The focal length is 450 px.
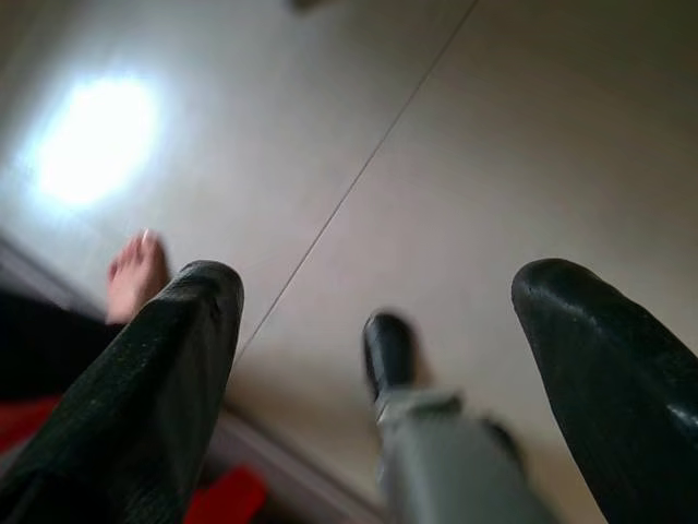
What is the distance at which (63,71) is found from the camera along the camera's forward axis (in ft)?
2.302

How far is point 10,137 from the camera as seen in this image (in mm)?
681

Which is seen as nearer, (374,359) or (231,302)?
(231,302)

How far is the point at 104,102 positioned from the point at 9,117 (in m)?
0.165

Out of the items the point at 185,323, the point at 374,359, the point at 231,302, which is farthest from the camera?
the point at 374,359

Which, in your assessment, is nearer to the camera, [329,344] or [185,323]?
[185,323]

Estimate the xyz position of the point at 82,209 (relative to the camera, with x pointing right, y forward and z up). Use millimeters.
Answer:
(-403, 647, 77)

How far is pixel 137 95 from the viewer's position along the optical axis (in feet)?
2.170

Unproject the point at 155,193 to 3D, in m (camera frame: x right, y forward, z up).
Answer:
(-0.287, 0.633, 0.097)

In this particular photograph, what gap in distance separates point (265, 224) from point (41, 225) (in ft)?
1.136

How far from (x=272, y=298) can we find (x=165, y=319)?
553mm

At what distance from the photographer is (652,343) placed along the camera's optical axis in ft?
0.211

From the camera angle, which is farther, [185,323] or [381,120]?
[381,120]

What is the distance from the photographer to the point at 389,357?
55.4 cm

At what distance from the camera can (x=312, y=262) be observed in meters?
0.613

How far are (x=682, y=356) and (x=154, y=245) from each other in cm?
65.3

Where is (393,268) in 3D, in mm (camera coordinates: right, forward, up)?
(54, 607, -9)

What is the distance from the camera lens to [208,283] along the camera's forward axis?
0.083 metres

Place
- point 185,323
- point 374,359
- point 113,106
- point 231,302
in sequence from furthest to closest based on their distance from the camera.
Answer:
point 113,106
point 374,359
point 231,302
point 185,323

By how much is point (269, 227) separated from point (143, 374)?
567mm

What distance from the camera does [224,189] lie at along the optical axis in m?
0.622

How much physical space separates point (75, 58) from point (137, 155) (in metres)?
0.225

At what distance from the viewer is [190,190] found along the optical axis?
0.626 meters
